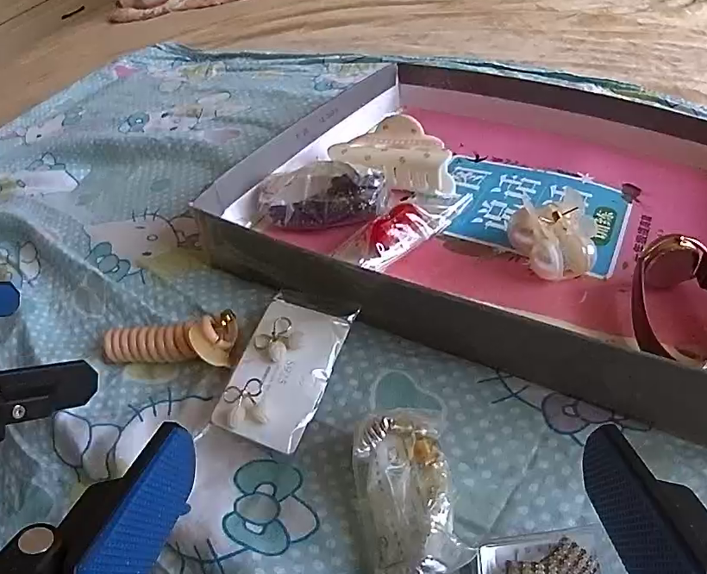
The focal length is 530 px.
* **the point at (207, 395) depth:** 23 centimetres
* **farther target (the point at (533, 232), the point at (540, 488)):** the point at (533, 232)
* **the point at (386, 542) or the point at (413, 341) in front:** the point at (386, 542)
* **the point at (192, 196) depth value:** 35 centimetres
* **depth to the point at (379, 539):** 16 centimetres
